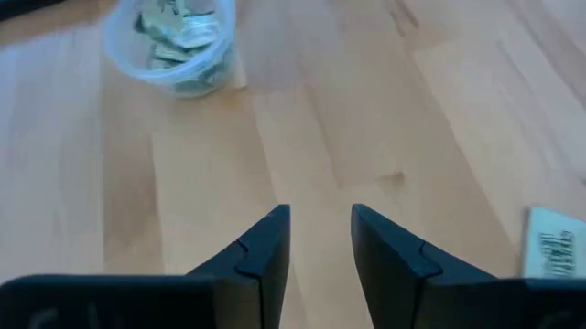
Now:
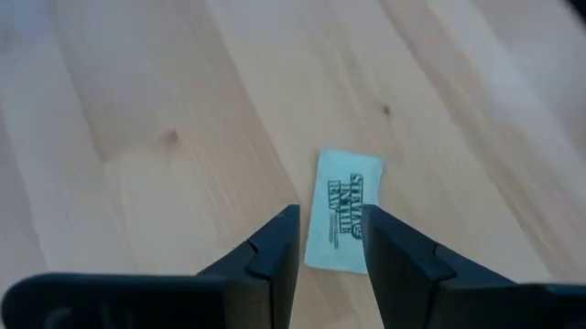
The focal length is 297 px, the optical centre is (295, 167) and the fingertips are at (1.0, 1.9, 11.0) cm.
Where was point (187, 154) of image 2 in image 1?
[411, 193]
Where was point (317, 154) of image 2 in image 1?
[526, 210]
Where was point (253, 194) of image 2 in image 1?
[468, 233]
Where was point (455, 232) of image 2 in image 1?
out of view
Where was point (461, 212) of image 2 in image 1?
out of view
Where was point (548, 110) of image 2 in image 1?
out of view
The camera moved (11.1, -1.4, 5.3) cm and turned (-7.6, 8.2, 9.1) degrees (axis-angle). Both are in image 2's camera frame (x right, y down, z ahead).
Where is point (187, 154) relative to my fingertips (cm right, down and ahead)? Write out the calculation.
In image 1: (411, 193)
Lens distortion: small
Without the rotation = (411, 193) rotated by (7.6, -8.2, -9.1) degrees = (364, 139)
Shift in x = 364 - 187 = 177 px
Pixels from centre = 364 - 295 = 69 px
Depth = (focal length * move right - pixels from centre * move ahead) / shift = (297 * 11.1 - 69 * 5.3) / 177 = (3296.7 - 365.7) / 177 = 2931 / 177 = 16.6 cm
Right of the camera = (x - centre x) * depth / focal length = (187 - 295) * 16.6 / 297 = -6.0 cm
Down from the camera = (y - centre y) * depth / focal length = (154 - 167) * 16.6 / 297 = -0.7 cm
Offset = (right, down, depth) - fingertips = (-6.0, -0.7, 16.6) - (1.0, 1.9, 11.0) = (-7.0, -2.6, 5.6) cm
Between the fingers? no
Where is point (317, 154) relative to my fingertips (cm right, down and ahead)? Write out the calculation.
In image 1: (526, 210)
Lens distortion: small
Without the rotation = (526, 210) rotated by (7.6, -8.2, -9.1) degrees = (464, 138)
Shift in x = 464 - 317 = 147 px
Pixels from centre = 464 - 295 = 169 px
Depth = (focal length * move right - pixels from centre * move ahead) / shift = (297 * 11.1 - 169 * 5.3) / 147 = (3296.7 - 895.7) / 147 = 2401 / 147 = 16.3 cm
Right of the camera = (x - centre x) * depth / focal length = (317 - 295) * 16.3 / 297 = 1.2 cm
Down from the camera = (y - centre y) * depth / focal length = (154 - 167) * 16.3 / 297 = -0.7 cm
Offset = (right, down, depth) - fingertips = (1.2, -0.7, 16.3) - (1.0, 1.9, 11.0) = (0.2, -2.6, 5.3) cm
Between the fingers? no
